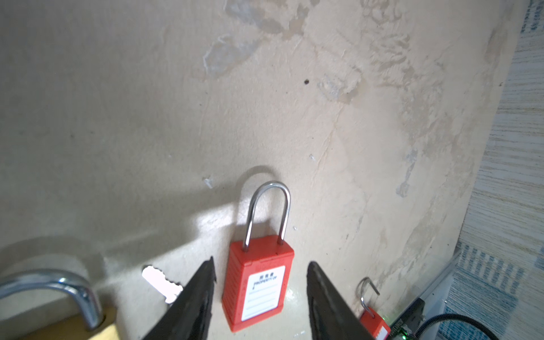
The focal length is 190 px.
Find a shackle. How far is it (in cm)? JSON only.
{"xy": [271, 184], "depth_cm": 12.3}
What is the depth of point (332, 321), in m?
0.065
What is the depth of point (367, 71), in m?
0.151
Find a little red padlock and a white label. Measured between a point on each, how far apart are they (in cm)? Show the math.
Little red padlock: at (259, 263), depth ≈ 11.3 cm
White label: at (261, 301), depth ≈ 12.1 cm
Gap across the image ≈ 2.6 cm
Depth gap = 12.1 − 11.3 = 0.8 cm
Straight-line distance = √(gap across the image² + depth gap²) = √(2.6² + 0.8²) = 2.7 cm
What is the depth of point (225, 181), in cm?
11.1
